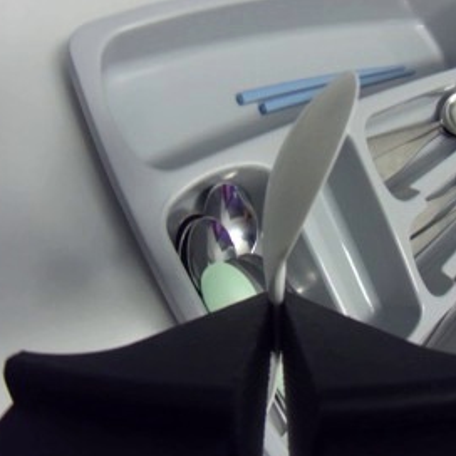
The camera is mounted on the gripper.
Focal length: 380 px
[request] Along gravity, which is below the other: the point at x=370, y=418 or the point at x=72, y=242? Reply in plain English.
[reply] The point at x=72, y=242 is lower.
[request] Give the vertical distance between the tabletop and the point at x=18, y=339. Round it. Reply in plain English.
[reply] Its height is 0 centimeters.
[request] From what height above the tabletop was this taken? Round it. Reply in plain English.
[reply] It's 19 centimeters up.
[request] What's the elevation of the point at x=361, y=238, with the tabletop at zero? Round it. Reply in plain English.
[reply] Its height is 2 centimeters.
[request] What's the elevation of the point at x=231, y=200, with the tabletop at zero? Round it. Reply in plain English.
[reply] It's 3 centimeters up.
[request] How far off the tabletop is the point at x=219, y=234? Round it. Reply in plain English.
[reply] Its height is 2 centimeters.
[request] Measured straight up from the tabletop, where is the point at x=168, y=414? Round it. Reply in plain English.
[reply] It's 14 centimeters up.
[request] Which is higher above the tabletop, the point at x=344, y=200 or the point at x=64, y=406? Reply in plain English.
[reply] The point at x=64, y=406 is higher.
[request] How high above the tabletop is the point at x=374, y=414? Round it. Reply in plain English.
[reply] Its height is 16 centimeters.
